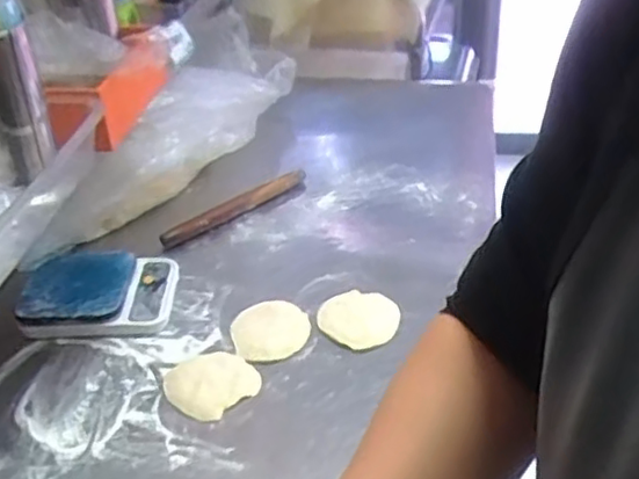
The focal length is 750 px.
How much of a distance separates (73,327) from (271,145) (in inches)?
22.07

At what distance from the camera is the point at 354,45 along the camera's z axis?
5.075 ft

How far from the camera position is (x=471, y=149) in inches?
49.24

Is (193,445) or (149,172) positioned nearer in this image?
(193,445)

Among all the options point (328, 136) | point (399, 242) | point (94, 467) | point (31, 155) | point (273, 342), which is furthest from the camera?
point (328, 136)

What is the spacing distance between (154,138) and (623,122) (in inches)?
32.43

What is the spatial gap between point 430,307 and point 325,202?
29.2 centimetres

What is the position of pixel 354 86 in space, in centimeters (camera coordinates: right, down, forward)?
(6.7, -29.3, 142.5)

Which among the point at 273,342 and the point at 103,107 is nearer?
the point at 103,107

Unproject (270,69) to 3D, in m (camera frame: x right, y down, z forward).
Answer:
(-0.085, -0.297, 1.298)

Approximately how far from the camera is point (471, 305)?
1.477 feet

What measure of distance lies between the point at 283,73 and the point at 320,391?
697 millimetres

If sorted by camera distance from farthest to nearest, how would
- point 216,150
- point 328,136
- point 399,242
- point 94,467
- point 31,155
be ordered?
point 328,136 → point 216,150 → point 399,242 → point 94,467 → point 31,155

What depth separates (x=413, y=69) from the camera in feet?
5.634

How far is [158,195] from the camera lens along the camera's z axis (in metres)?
1.074

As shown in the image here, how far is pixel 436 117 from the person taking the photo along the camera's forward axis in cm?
136.2

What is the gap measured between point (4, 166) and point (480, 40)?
2.318 metres

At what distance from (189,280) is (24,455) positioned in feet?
0.979

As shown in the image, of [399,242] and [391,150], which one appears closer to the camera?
[399,242]

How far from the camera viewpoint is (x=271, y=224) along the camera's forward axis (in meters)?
1.080

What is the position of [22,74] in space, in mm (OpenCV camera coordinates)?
(-257, -142, 645)

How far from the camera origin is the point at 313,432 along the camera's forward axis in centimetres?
77.5

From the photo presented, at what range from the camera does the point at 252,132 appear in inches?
48.49
